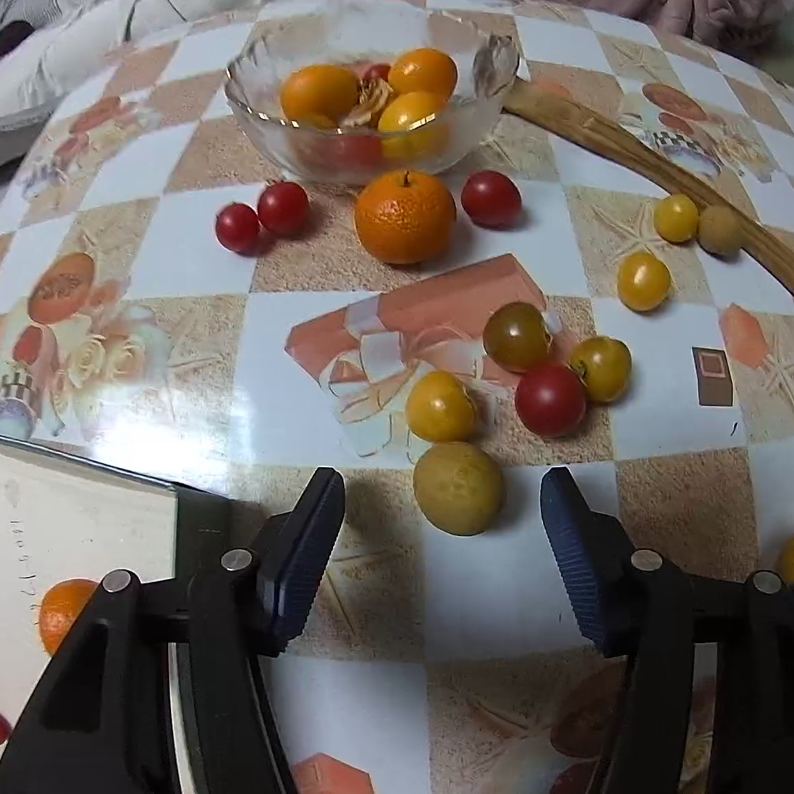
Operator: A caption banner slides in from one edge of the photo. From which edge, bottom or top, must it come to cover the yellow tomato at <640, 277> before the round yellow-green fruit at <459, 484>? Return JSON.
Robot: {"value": "top"}
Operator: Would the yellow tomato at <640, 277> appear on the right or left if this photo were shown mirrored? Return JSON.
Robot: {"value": "left"}
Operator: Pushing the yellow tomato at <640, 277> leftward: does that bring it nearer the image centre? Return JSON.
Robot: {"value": "yes"}
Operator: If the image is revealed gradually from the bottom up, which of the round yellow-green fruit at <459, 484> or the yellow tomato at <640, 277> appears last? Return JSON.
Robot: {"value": "the yellow tomato"}
